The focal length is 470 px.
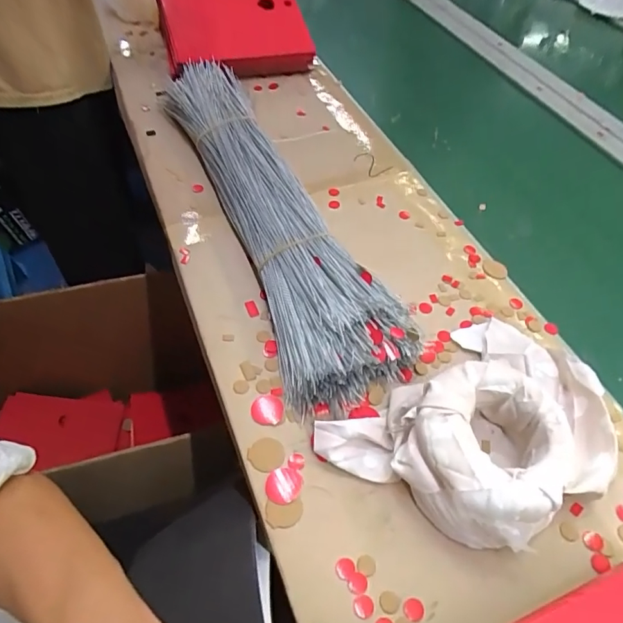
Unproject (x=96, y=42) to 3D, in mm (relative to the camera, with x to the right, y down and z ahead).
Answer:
(-332, -414, 720)

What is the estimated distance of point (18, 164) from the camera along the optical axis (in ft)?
2.51

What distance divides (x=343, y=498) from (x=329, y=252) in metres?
0.23

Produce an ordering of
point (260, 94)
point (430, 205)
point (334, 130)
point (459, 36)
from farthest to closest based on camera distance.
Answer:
point (459, 36) → point (260, 94) → point (334, 130) → point (430, 205)

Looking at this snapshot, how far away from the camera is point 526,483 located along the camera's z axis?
32.5 centimetres

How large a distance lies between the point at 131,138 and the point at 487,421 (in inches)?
23.34

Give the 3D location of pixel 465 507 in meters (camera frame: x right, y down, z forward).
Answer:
(0.108, 0.137, 0.328)

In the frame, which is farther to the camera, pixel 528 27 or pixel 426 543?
pixel 528 27

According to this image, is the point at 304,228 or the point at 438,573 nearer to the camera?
the point at 438,573

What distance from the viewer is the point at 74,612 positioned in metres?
0.25

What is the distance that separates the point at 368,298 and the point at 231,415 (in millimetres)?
161

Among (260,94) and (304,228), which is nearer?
(304,228)

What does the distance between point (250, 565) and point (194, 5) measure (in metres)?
1.02

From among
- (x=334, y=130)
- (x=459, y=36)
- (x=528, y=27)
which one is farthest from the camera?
(x=528, y=27)

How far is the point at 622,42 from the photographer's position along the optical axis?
95.3 cm

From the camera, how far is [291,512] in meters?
0.36

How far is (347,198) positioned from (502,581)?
1.431ft

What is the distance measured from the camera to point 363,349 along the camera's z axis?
0.41 metres

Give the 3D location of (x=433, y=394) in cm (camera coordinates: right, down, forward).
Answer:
(9.4, 6.4, 36.3)

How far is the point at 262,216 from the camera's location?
0.50 m

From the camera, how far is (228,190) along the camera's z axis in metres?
0.56

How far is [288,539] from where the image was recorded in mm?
351

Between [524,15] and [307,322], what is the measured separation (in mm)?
1059
